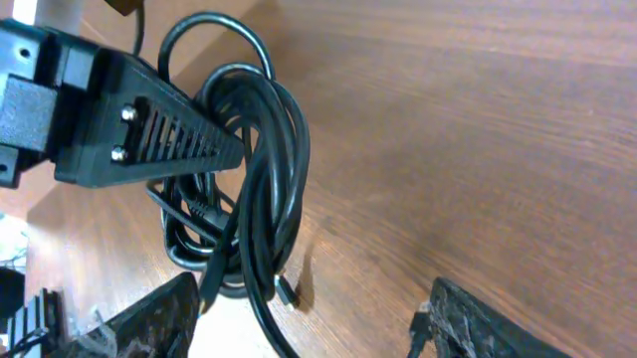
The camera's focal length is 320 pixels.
The point at column 305, row 57 lies at roughly 0.56 m from the camera.
Ranking the point at column 294, row 212 and the point at column 348, row 270 by depth, the farther comes out as the point at column 348, row 270.
The z-distance from the camera to the point at column 542, row 72 is 0.32 m.
Measured from the camera, the point at column 556, row 324 is 0.20 m away.
Between the point at column 505, row 29 and the point at column 542, row 72, the distance is 0.09 m.
